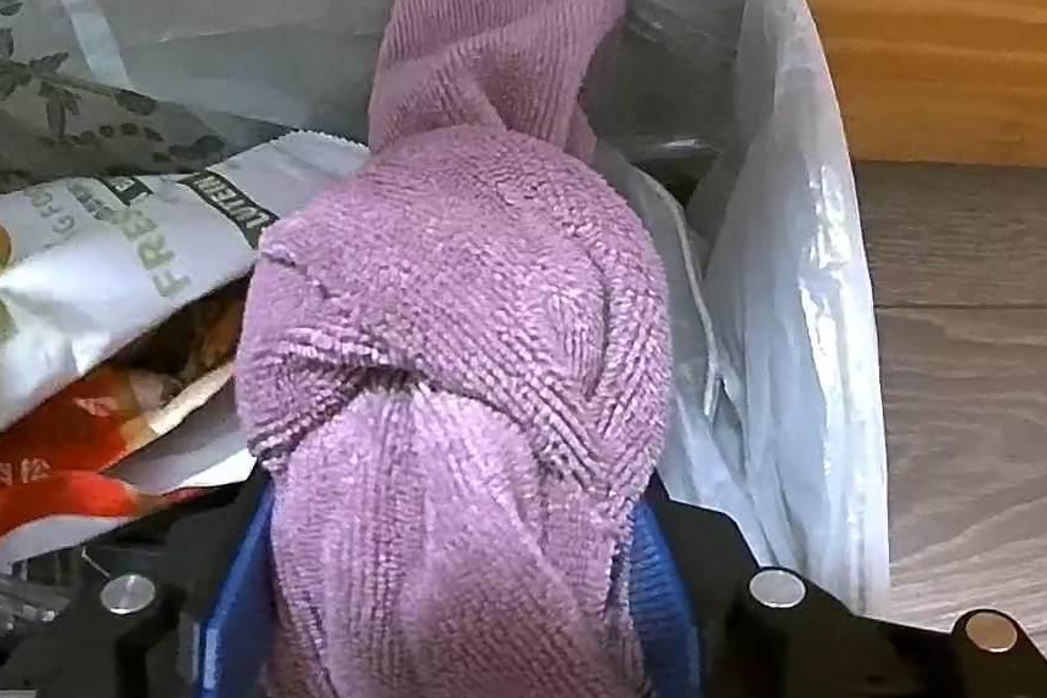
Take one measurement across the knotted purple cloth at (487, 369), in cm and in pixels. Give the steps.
Physical size: about 5.9 cm
Opposite edges: (236, 383), (669, 359)
Size in the image = sqrt((669 - 236)^2 + (383 - 359)^2) = 434 px
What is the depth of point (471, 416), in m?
0.089
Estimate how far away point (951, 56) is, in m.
0.166
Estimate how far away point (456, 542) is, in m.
0.083
